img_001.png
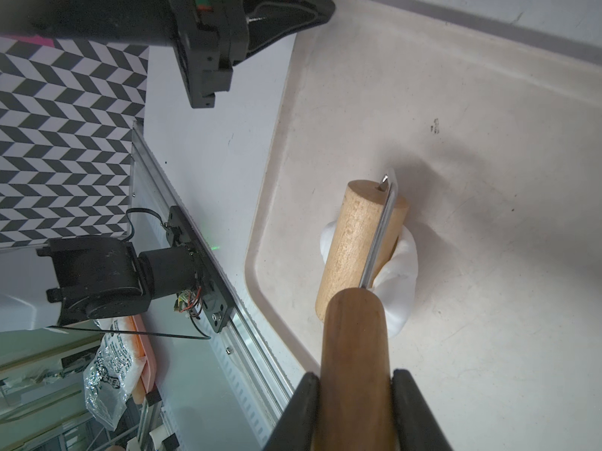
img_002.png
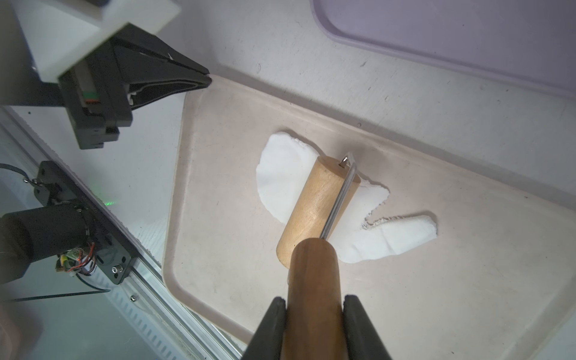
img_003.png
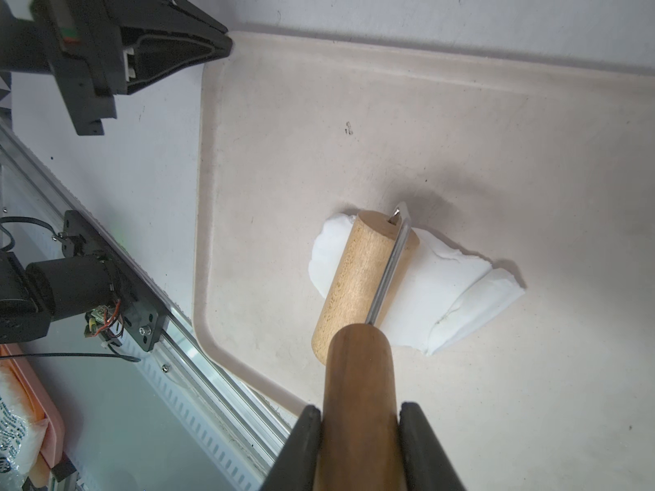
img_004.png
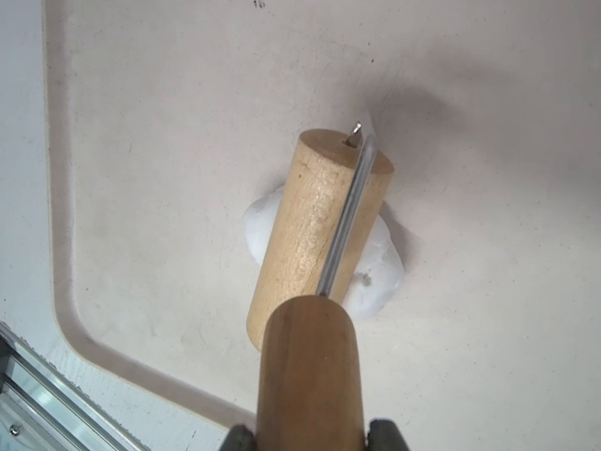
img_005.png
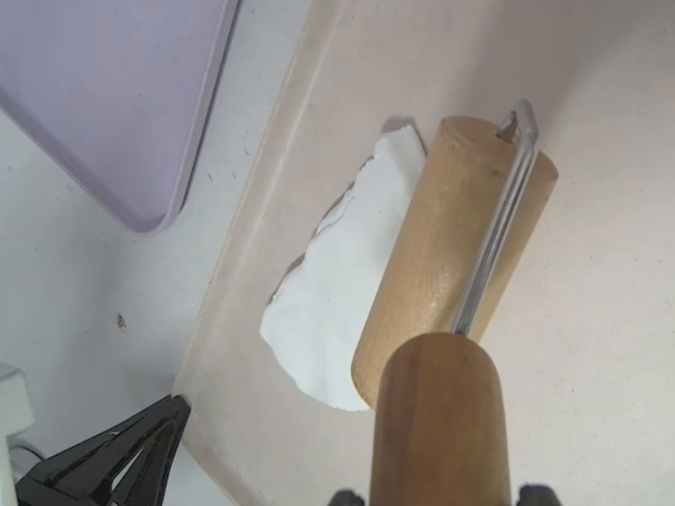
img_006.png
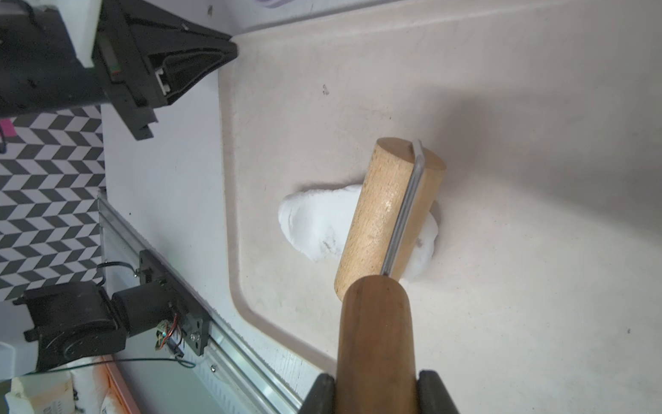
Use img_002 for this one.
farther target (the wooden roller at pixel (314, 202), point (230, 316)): point (230, 316)
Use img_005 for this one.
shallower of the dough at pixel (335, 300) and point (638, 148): point (638, 148)
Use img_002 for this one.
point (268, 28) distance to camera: 191 mm
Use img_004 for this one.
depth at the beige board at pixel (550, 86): 157 mm
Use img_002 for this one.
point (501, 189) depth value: 165 mm
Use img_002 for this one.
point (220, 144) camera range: 227 mm
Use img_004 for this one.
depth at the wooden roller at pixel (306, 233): 154 mm
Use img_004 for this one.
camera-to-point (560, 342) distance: 183 mm
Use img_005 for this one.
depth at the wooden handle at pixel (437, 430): 89 mm
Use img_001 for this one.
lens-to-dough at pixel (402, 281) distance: 145 mm
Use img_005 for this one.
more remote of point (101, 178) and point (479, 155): point (101, 178)
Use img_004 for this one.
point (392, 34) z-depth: 168 mm
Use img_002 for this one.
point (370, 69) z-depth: 175 mm
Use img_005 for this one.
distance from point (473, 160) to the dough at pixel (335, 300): 146 mm
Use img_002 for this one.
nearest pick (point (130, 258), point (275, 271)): point (275, 271)
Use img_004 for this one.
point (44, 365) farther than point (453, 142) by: 130 mm
